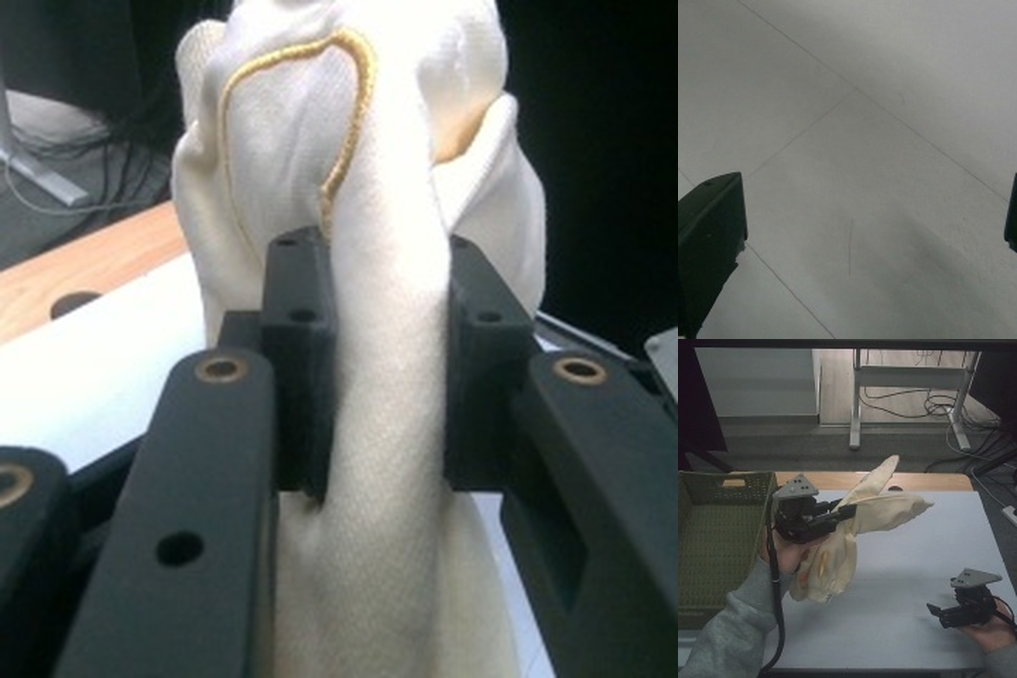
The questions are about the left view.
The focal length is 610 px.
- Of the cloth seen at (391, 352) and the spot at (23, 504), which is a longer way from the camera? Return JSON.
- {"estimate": "cloth seen at (391, 352)"}
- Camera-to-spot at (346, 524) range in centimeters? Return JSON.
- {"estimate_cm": 8.7}
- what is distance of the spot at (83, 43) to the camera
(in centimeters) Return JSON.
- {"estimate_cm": 169.5}
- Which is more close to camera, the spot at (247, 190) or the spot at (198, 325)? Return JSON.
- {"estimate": "spot at (247, 190)"}
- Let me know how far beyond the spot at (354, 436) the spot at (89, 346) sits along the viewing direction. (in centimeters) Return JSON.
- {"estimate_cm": 35.0}
